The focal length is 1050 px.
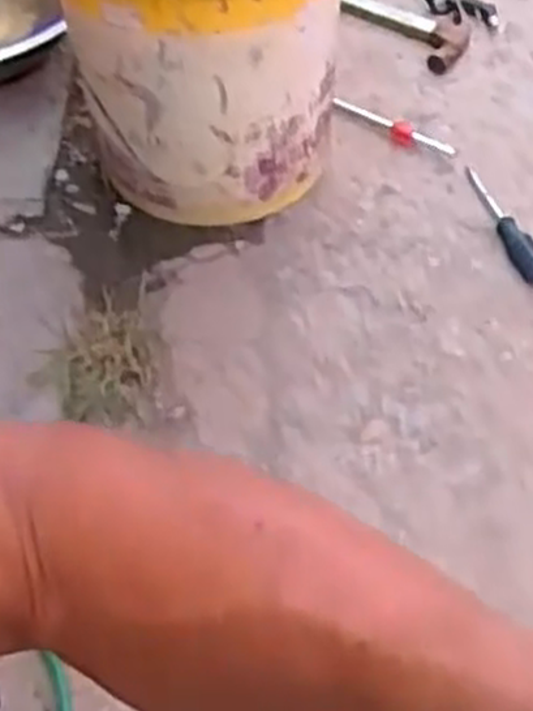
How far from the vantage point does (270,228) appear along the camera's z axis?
1.187 meters

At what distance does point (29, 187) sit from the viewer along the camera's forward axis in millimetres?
1217

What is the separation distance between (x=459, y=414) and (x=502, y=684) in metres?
0.787

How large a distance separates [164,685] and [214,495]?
6.7cm

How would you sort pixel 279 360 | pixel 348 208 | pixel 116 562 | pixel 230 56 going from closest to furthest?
pixel 116 562
pixel 230 56
pixel 279 360
pixel 348 208

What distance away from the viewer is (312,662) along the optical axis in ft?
1.005

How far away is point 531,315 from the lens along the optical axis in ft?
3.617

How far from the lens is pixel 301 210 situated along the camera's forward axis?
1.208 meters

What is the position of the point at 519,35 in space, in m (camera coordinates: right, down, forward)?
(0.357, -0.451, 1.434)

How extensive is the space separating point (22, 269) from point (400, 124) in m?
0.494

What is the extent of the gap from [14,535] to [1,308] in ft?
2.520

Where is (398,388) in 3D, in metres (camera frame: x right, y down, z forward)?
(0.132, 0.032, 1.048)

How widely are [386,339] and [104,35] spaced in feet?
1.347

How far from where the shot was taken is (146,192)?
116.8 cm

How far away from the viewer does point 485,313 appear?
109.6 cm

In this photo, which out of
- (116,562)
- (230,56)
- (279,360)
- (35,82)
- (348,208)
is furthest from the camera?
(35,82)

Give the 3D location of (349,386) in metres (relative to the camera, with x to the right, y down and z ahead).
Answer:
(0.083, 0.031, 1.045)

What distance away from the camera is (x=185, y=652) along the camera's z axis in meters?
0.335

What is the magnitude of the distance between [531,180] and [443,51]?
0.241 m

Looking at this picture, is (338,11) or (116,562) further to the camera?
(338,11)

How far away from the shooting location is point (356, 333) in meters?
1.091

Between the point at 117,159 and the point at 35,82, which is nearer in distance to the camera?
the point at 117,159

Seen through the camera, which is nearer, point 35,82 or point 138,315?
point 138,315
